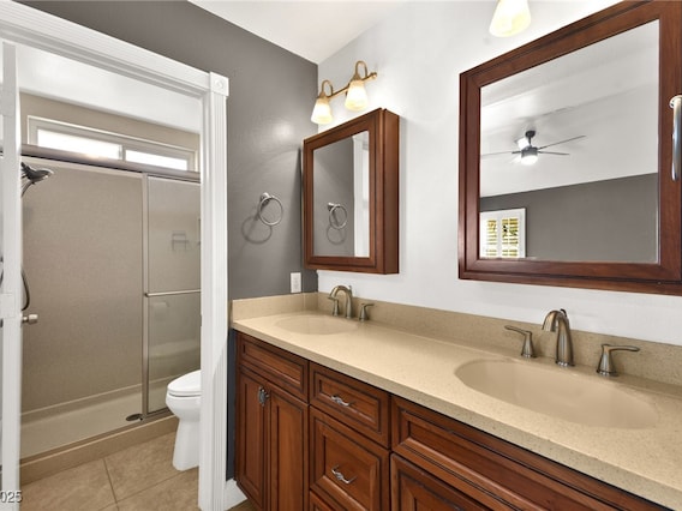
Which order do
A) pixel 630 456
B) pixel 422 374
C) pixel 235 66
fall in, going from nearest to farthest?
1. pixel 630 456
2. pixel 422 374
3. pixel 235 66

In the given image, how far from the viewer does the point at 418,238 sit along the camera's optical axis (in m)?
1.53

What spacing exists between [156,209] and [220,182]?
1400 mm

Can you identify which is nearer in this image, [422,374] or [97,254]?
[422,374]

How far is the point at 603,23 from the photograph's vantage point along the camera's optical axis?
971 mm

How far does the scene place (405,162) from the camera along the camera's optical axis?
158 centimetres

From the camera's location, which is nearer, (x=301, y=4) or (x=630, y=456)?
(x=630, y=456)

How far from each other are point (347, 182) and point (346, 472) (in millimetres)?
1338

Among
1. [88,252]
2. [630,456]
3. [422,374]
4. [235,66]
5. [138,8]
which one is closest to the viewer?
[630,456]

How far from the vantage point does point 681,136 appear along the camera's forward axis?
2.73 ft

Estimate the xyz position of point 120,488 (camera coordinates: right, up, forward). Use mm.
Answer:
(-1223, -1297, 1761)

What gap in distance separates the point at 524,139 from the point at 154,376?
3012 mm

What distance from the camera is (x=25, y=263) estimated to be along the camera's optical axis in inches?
89.4

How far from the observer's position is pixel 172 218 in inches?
109

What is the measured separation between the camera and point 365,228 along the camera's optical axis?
168cm

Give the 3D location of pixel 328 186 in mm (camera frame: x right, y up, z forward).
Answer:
(-75, 407, 1883)

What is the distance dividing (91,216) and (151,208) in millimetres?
430

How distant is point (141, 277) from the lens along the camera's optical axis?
106 inches

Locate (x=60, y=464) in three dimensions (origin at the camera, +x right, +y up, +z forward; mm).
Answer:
(-1675, -1253, 1893)

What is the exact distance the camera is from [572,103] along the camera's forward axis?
3.45 ft

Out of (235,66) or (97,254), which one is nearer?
(235,66)

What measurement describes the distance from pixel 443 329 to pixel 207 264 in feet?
3.92

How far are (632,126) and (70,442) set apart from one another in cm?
324
